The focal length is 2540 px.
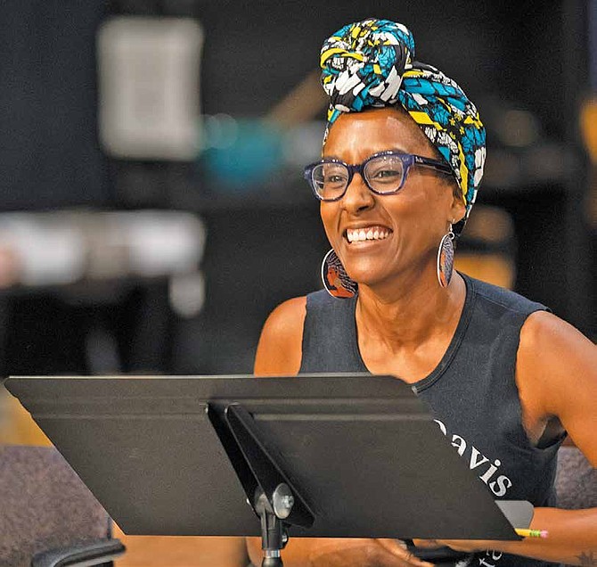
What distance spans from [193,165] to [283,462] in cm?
550

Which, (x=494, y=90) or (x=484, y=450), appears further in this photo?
(x=494, y=90)

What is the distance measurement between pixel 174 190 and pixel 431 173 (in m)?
4.70

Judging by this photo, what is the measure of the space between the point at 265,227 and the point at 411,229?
5.32 meters

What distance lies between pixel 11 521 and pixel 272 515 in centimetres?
139

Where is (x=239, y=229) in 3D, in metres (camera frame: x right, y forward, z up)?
(-0.22, 9.21, 0.20)

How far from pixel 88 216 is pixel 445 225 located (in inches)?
187

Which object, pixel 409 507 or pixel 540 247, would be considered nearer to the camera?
pixel 409 507

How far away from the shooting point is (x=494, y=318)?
4004mm

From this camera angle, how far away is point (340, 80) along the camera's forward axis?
3.87m

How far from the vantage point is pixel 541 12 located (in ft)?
27.3

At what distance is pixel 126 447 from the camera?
3.36m

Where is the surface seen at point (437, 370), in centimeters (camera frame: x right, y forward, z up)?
(22, 400, -14)

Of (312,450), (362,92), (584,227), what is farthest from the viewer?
(584,227)

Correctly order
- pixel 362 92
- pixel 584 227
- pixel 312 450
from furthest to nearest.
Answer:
pixel 584 227
pixel 362 92
pixel 312 450

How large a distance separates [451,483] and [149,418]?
1.35 ft

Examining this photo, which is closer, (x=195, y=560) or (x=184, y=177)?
(x=195, y=560)

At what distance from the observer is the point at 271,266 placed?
9.26m

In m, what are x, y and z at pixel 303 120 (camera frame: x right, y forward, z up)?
(0.02, 8.90, 0.57)

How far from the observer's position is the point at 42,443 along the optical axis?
22.7 feet

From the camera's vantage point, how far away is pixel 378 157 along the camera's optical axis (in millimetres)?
3842

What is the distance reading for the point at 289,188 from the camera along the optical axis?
27.9 ft

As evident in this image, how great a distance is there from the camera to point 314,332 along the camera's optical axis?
4316mm
